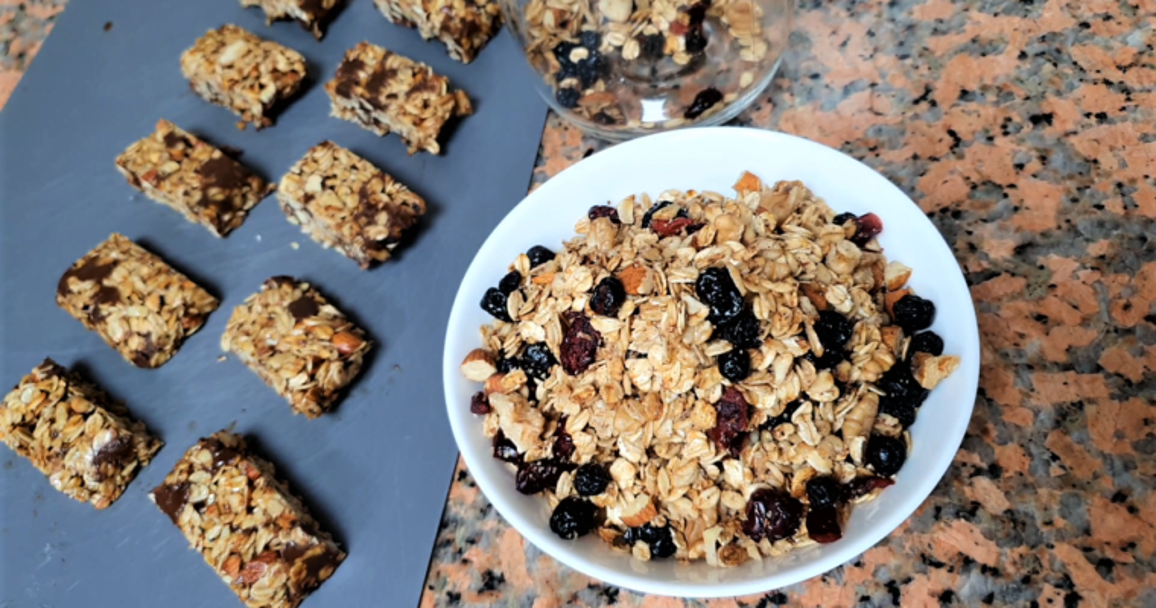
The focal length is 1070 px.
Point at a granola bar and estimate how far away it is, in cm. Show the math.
Position in the image: (134, 301)
Edge pixels: (69, 269), (195, 330)
Size in pixels = √((195 - 69)² + (330 - 269)²) = 140 px
Real size ≈ 5.0 cm
Depth = focal length · real size / size in pixels = 1070 · 5.0 / 140 = 38.2 cm
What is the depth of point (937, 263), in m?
0.282
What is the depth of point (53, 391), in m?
0.366
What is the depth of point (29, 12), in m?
0.472
